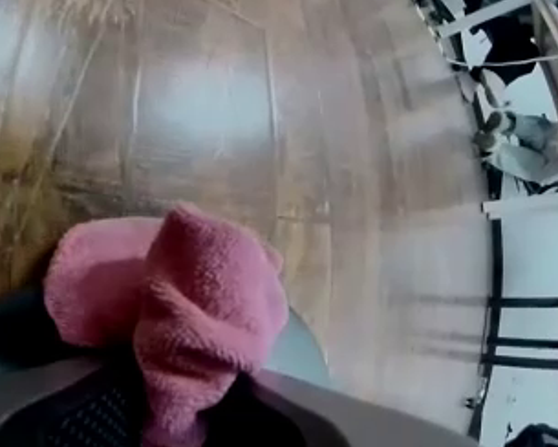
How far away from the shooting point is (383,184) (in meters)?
0.335

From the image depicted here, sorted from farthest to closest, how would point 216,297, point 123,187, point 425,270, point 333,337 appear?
point 425,270 → point 333,337 → point 123,187 → point 216,297

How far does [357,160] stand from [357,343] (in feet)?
0.579

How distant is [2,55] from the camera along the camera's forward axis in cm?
6.7

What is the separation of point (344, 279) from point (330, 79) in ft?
0.630

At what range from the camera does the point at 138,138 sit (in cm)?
11.8

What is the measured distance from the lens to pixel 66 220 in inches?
3.58

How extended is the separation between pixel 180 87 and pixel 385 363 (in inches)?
13.95

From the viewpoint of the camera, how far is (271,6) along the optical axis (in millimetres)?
219

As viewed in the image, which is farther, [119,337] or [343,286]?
[343,286]

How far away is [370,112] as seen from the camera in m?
0.338

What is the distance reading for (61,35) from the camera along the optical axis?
0.287 ft

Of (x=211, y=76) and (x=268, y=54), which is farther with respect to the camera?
(x=268, y=54)

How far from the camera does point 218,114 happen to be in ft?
0.519

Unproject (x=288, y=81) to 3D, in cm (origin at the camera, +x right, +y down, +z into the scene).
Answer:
(1.3, -11.4, 21.7)

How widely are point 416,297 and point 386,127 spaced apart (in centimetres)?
23.7

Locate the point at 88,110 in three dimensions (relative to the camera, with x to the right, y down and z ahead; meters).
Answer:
(-0.084, -0.053, 0.099)

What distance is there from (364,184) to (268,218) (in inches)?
6.04

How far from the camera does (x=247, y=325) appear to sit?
7.6cm

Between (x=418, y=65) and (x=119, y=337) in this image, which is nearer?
(x=119, y=337)

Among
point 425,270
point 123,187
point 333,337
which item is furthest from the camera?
point 425,270

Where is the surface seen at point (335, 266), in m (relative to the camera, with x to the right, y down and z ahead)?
(0.048, 0.035, 0.241)

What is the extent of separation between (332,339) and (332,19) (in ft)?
1.166
